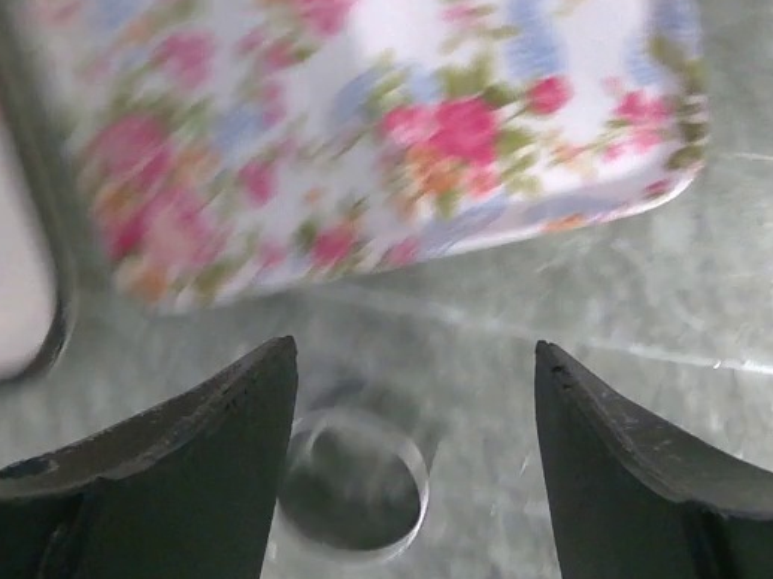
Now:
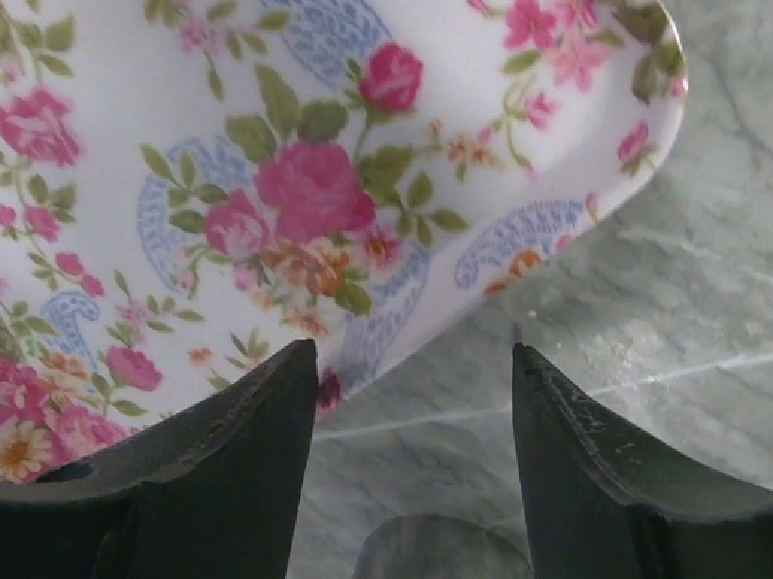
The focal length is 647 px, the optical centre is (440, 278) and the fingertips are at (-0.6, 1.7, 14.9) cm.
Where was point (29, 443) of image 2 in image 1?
[126, 199]
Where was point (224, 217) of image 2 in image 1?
[402, 118]
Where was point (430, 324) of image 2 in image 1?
[493, 238]
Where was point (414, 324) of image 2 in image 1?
[477, 236]
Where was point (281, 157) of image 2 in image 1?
[462, 104]
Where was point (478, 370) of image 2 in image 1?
[485, 293]
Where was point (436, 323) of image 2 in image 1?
[498, 238]
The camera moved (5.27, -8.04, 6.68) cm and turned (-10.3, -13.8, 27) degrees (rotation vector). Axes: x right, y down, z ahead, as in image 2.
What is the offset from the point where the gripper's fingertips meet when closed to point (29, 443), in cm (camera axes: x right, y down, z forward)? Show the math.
Same point in image 1: (126, 199)
Lens distortion: small
Corrected for the turn = (126, 199) rotated by (10.3, 13.8, -27) degrees = (266, 202)
Disparity in y = 202 - 443 = -241 px
Pixels from centre = 202 - 278 = -76 px
Depth = (focal length * move down - pixels from centre * move ahead) / disparity = (647 * (-8.04) - (-76) * 6.68) / (-241) = (-5201.88 - (-507.68)) / (-241) = -4694.2 / (-241) = 19.5 cm
Right of the camera ≈ -12.6 cm
Down from the camera ≈ 5.0 cm
From the fingertips = (right, down, depth) - fingertips = (-12.6, 5.0, 19.5) - (-0.6, 1.7, 14.9) = (-12.0, 3.3, 4.6) cm
Would the fingertips close on that exact spot? no
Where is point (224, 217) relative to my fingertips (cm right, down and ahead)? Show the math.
Same point in image 1: (402, 118)
Lens distortion: small
Corrected for the turn = (402, 118) rotated by (10.3, 13.8, -27) degrees = (454, -8)
Disparity in x = 454 - 224 = 230 px
Pixels from centre = 454 - 440 = 14 px
Depth = (focal length * move right - pixels from centre * move ahead) / disparity = (647 * 5.27 - 14 * 6.68) / 230 = (3409.69 - 93.52) / 230 = 3316.17 / 230 = 14.4 cm
Right of the camera = (x - centre x) * depth / focal length = (224 - 440) * 14.4 / 647 = -4.8 cm
Down from the camera = (y - centre y) * depth / focal length = (217 - 278) * 14.4 / 647 = -1.4 cm
From the fingertips = (right, down, depth) - fingertips = (-4.8, -1.4, 14.4) - (-0.6, 1.7, 14.9) = (-4.2, -3.1, -0.5) cm
Would the fingertips close on that exact spot? no
